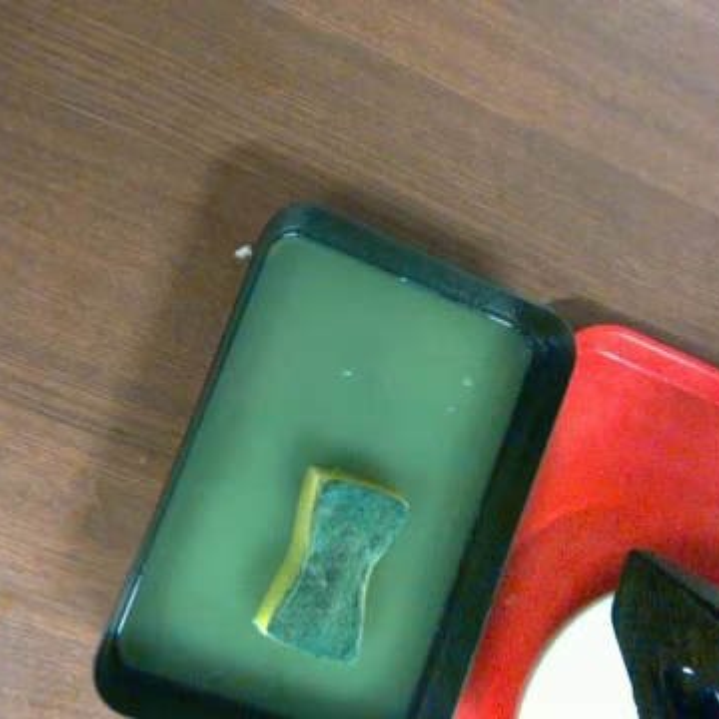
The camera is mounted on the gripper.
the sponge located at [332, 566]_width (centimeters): 5
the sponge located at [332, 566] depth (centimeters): 34
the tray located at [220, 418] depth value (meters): 0.36
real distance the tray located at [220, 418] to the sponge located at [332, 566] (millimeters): 99
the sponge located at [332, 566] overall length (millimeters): 95
